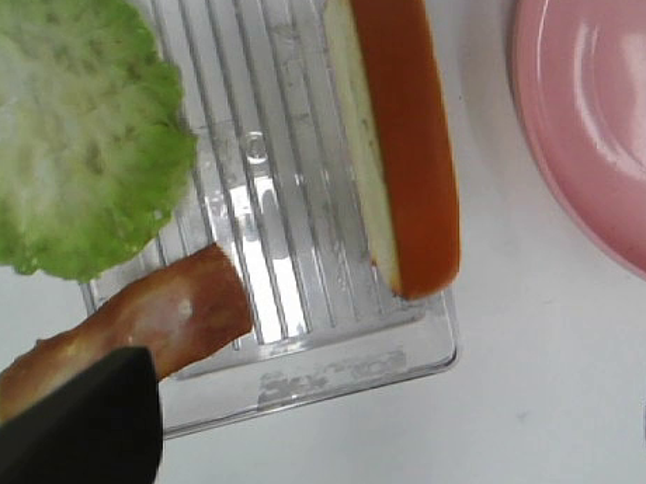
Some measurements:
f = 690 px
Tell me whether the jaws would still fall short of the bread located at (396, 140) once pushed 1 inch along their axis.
yep
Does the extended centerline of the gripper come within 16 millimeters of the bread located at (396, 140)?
nope
